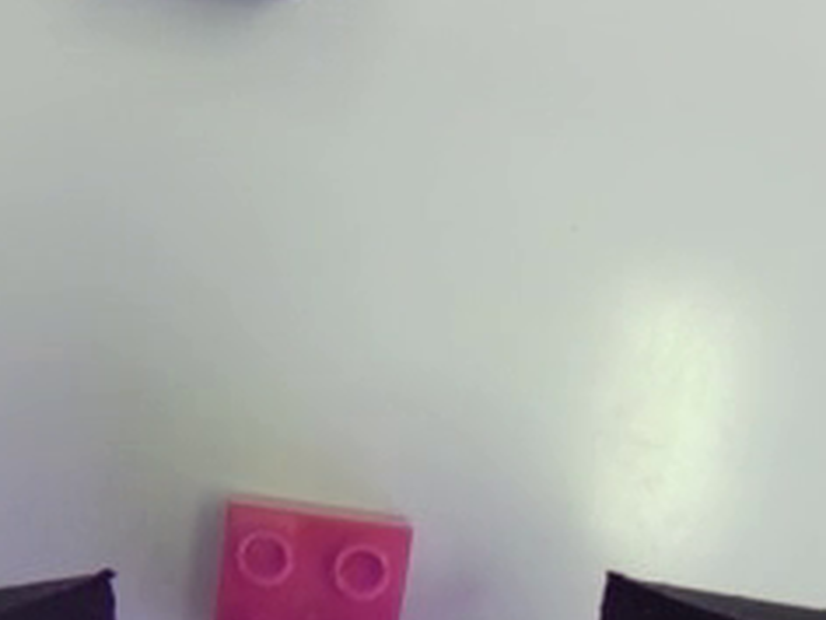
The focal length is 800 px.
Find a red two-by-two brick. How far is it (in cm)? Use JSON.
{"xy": [313, 604], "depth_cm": 12.8}
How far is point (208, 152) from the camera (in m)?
0.15
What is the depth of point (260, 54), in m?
0.15
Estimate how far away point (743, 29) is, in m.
0.15
